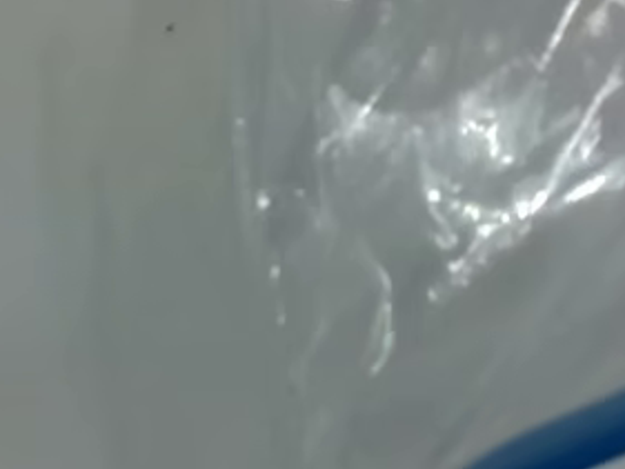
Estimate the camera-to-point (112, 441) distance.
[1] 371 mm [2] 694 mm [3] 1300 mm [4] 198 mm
4
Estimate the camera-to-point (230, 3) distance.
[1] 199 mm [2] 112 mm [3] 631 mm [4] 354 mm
1
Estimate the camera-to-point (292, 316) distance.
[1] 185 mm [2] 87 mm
1
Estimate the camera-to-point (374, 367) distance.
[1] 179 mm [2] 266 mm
1
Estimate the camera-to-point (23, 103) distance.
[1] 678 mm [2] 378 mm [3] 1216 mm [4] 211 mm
4
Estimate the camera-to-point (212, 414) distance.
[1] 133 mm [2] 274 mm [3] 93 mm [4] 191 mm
4
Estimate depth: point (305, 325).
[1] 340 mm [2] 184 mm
2
